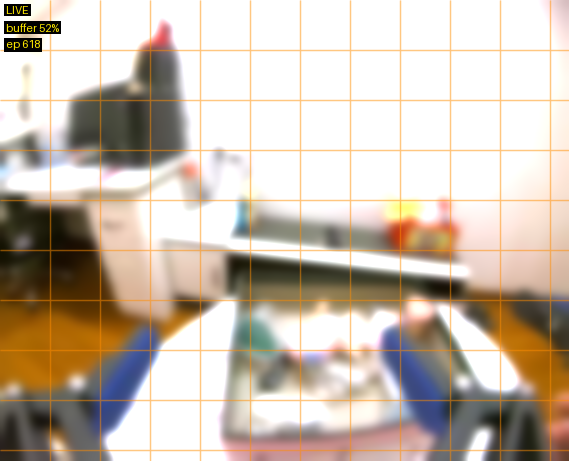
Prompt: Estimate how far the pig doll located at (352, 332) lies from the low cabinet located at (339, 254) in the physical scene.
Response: Estimated: 86 centimetres.

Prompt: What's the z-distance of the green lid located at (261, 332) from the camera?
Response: 27 centimetres.

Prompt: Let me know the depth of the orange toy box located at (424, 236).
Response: It's roughly 117 centimetres from the lens.

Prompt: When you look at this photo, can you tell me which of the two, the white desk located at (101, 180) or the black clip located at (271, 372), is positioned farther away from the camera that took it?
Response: the white desk

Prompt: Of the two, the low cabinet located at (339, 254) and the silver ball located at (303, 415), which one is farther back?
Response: I think the low cabinet.

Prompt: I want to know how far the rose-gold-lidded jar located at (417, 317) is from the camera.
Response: 31 centimetres or so.

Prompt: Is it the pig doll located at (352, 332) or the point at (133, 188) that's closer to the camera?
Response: The pig doll located at (352, 332), I think.

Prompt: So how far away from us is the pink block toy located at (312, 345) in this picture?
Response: 27 centimetres or so.

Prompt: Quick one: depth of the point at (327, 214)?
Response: That's 141 centimetres.

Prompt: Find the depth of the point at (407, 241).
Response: Approximately 119 centimetres.

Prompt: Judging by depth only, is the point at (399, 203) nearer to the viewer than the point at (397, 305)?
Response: Nope

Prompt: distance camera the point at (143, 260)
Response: I'd estimate 102 centimetres.

